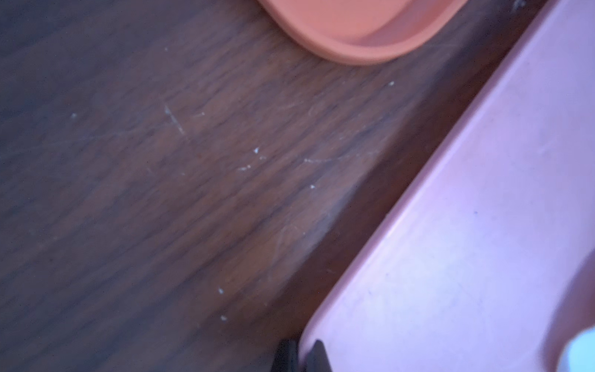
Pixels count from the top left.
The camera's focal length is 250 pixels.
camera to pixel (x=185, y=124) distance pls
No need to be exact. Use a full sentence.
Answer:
Seen from the camera, pixel (x=185, y=124) lies at a depth of 76 mm.
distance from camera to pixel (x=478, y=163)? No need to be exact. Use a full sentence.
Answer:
The range from the camera to pixel (x=478, y=163) is 94 mm.
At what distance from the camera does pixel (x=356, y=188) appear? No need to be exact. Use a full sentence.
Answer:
The image puts pixel (x=356, y=188) at a depth of 89 mm.
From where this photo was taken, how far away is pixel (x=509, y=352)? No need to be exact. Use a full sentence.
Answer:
The distance between the lens and pixel (x=509, y=352) is 109 mm.
